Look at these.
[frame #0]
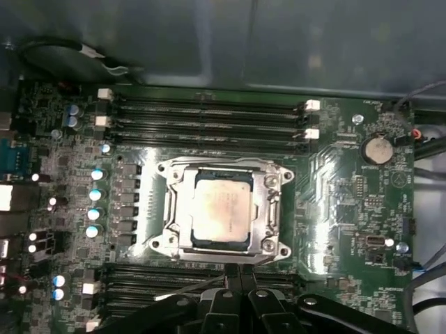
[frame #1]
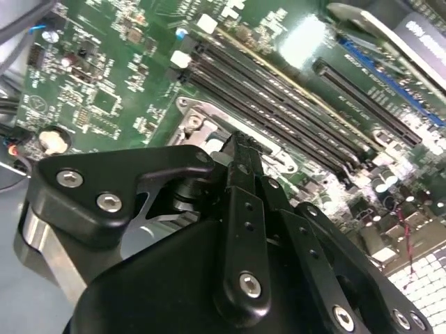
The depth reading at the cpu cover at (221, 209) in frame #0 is 7.7 inches.
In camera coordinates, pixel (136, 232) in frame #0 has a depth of 8.0 inches.
